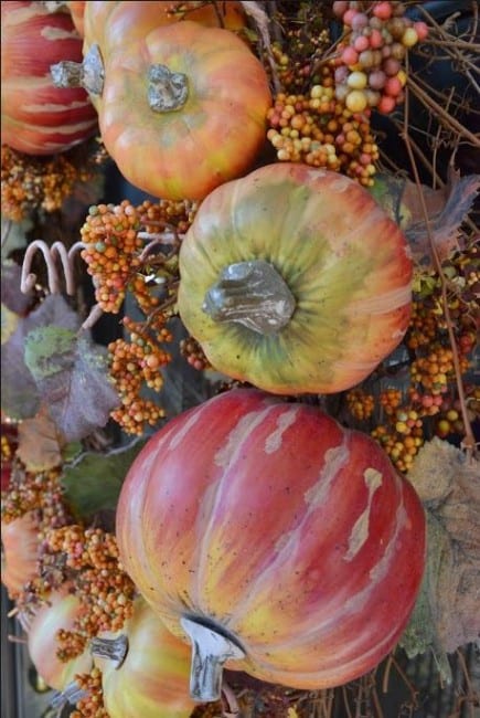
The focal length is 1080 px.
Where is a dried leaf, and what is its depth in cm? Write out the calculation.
Location: (71, 379)
Endpoints: (44, 327), (95, 428)
Apparent span = √((95 - 44)² + (428 - 327)²) = 113 px
Actual span ≈ 6.6 cm
Distance = focal length · actual span / apparent span = 1080 · 6.6 / 113 = 63.1 cm
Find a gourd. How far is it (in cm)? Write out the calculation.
Location: (273, 541)
Endpoints: (147, 444), (396, 639)
Apparent span = √((396 - 147)² + (639 - 444)²) = 316 px
Actual span ≈ 15.2 cm
Distance = focal length · actual span / apparent span = 1080 · 15.2 / 316 = 51.9 cm
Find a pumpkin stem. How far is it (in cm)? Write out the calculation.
Location: (251, 297)
Endpoints: (209, 289), (294, 305)
Apparent span = √((294 - 209)² + (305 - 289)²) = 86 px
Actual span ≈ 4.0 cm
Distance = focal length · actual span / apparent span = 1080 · 4.0 / 86 = 50.2 cm
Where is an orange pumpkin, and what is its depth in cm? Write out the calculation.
Location: (295, 280)
Endpoints: (195, 220), (398, 341)
Apparent span = √((398 - 195)² + (341 - 220)²) = 236 px
Actual span ≈ 11.1 cm
Distance = focal length · actual span / apparent span = 1080 · 11.1 / 236 = 50.8 cm
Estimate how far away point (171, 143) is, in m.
0.54
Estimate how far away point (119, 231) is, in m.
0.57
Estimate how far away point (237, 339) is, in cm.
53.0
